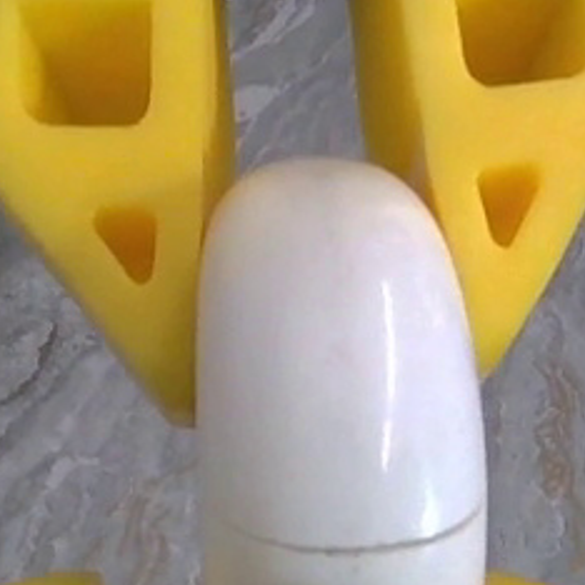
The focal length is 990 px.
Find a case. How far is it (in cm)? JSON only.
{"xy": [341, 458], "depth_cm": 6.1}
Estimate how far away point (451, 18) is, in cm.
7.6
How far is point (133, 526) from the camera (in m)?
0.328
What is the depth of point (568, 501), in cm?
31.7
